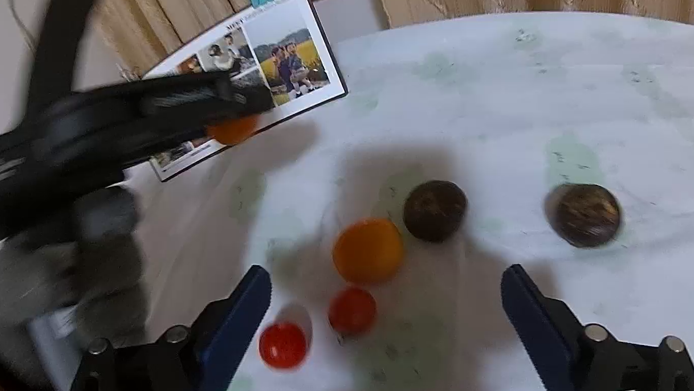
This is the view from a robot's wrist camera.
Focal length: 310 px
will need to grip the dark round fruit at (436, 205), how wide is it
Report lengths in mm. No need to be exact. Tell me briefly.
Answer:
Close to 37 mm.
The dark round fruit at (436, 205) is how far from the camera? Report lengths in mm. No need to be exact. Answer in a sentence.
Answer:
Its depth is about 179 mm.
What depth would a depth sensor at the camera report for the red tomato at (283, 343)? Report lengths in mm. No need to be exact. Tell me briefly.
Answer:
Depth: 146 mm.
